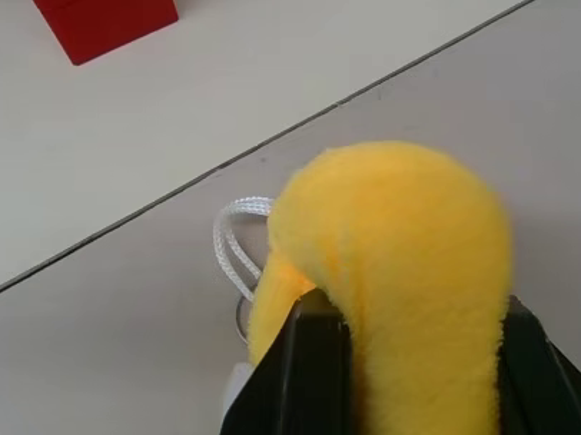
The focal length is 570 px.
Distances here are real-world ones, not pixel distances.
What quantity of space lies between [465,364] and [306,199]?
0.031 metres

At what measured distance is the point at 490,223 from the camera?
0.079 meters

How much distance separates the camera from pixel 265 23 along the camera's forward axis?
0.159 meters

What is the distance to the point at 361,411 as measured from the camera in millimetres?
68

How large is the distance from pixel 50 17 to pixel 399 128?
0.287ft

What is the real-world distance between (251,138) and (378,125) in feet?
0.104

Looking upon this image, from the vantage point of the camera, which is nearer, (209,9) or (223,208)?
(223,208)

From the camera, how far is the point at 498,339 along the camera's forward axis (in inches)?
2.76

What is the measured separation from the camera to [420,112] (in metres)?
0.144

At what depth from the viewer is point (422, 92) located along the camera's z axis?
0.146 metres

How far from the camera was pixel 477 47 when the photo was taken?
0.152 m

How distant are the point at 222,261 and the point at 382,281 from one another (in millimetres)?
61

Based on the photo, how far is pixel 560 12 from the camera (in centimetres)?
15.6

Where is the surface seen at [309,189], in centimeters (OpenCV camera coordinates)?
(0.3, -0.4, 8.1)

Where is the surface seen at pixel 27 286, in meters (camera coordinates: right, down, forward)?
(-0.058, 0.016, 0.130)

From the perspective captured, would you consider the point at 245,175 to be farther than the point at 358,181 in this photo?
Yes

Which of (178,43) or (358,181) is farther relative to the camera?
(178,43)

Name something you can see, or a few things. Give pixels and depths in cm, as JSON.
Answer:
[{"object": "toy", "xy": [392, 291], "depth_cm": 7.3}]
